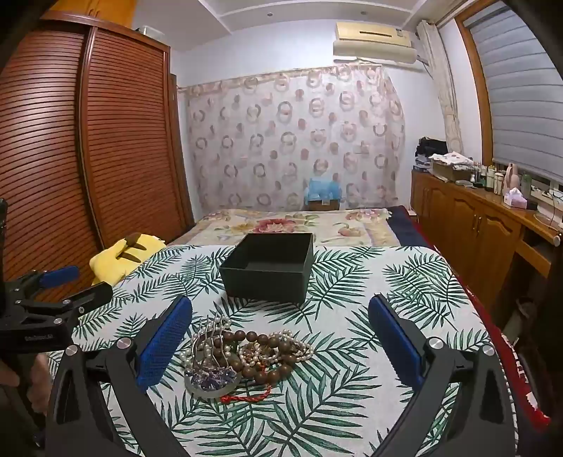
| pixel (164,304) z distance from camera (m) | 0.3 |
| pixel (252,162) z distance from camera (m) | 2.2 |
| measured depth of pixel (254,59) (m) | 1.7 |
